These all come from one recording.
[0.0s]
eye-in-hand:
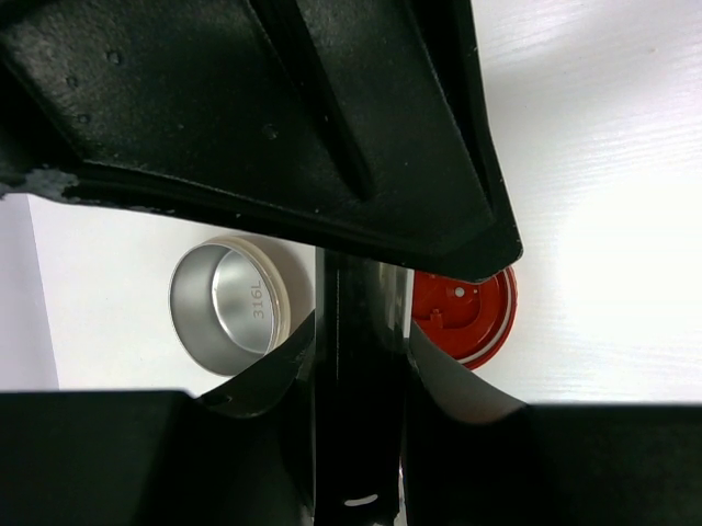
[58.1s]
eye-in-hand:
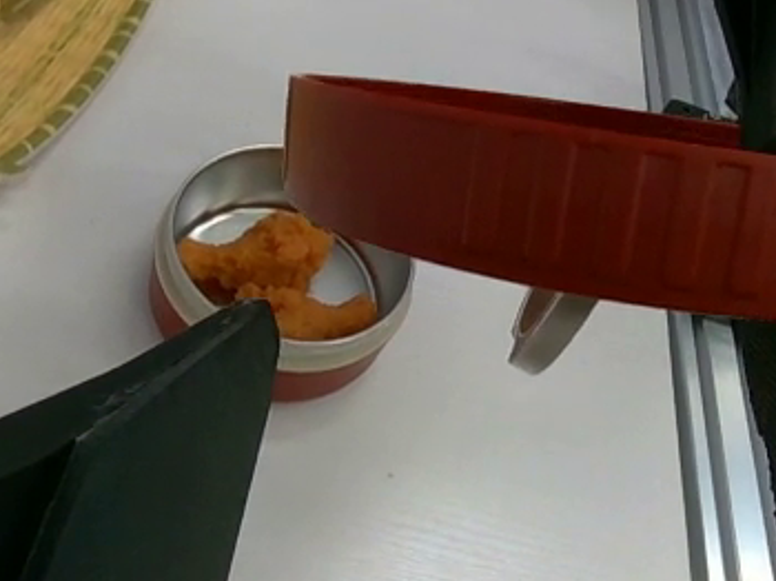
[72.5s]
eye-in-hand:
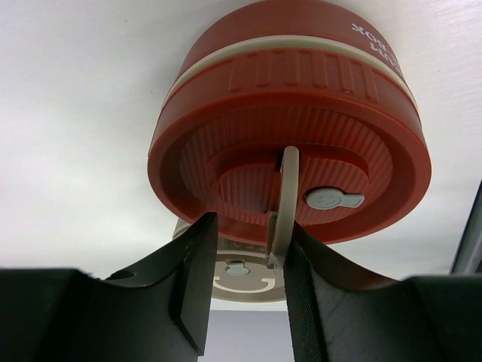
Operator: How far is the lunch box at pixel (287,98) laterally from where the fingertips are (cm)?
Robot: right 1.1 cm
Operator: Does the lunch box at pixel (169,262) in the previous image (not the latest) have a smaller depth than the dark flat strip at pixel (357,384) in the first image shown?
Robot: no
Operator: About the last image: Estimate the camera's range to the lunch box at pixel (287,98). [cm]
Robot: 8.5 cm
